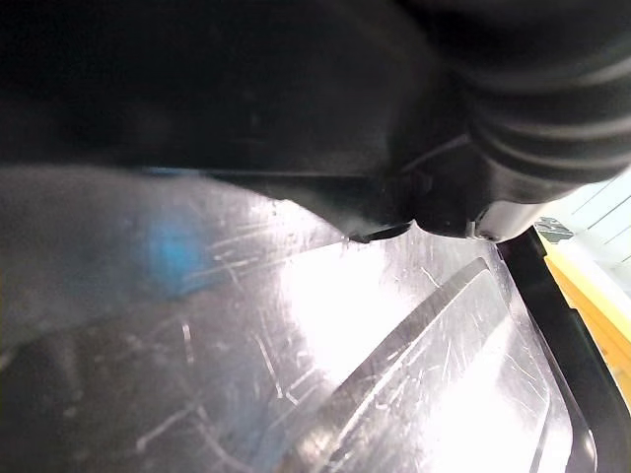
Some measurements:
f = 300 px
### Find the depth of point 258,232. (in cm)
6.9 cm

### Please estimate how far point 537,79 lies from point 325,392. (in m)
0.080 m

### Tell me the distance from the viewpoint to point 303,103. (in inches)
2.6 in

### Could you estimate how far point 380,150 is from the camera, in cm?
8.2 cm

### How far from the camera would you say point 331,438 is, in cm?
7.0 cm

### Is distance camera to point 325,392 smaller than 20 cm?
yep

